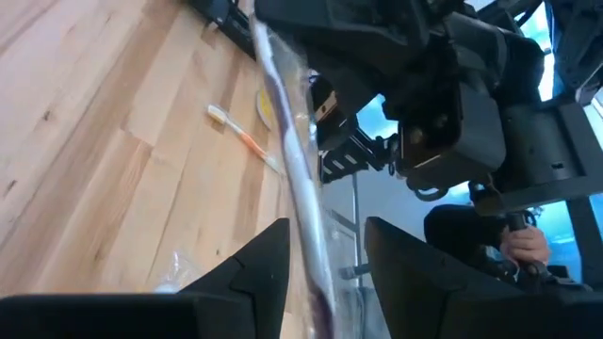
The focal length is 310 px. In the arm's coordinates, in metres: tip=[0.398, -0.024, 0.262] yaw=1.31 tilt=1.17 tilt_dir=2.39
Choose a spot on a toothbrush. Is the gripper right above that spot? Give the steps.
Toothbrush: pixel (219, 114)
Spot straight below the gripper: (81, 315)
Offset right in the picture ≈ 0.079 m
Offset up in the picture ≈ 0.290 m
Picture right, in the arm's axes = (cos(yaw), sin(yaw)) = (cos(1.31), sin(1.31)) = (0.258, 0.966)
Picture up, in the arm's axes = (-sin(yaw), cos(yaw)) = (-0.966, 0.258)
Move = offset right · picture right + offset up · picture up = 0.079 · (0.258, 0.966) + 0.290 · (-0.966, 0.258) = (-0.260, 0.151) m
Target = tip + move = (0.398, -0.024) + (-0.260, 0.151) = (0.138, 0.127) m
Distance to move = √((-0.260)² + 0.151²) = 0.301 m
Lined up (within 0.02 m)? 0.301 ≥ 0.02, so no
